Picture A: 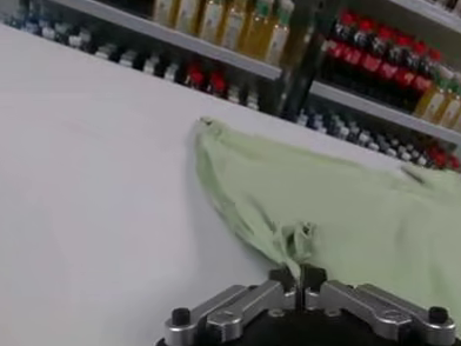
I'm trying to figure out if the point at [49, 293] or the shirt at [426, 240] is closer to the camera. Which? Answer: The point at [49, 293].
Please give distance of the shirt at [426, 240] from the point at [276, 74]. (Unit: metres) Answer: Approx. 0.937m.
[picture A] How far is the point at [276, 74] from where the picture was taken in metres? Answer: Approx. 1.261m.
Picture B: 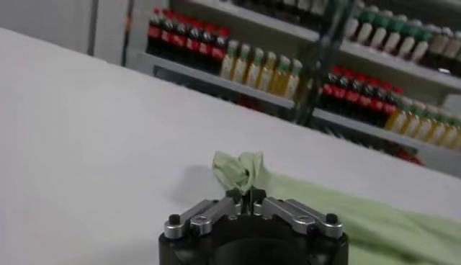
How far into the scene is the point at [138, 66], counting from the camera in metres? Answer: Approx. 1.531m.
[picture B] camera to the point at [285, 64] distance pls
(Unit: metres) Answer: Approx. 1.262m.
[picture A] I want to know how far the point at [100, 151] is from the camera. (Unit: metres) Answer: Approx. 0.377m.
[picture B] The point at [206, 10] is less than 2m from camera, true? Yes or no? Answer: Yes.
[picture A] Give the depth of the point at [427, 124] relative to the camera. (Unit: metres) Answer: Approx. 1.333m.
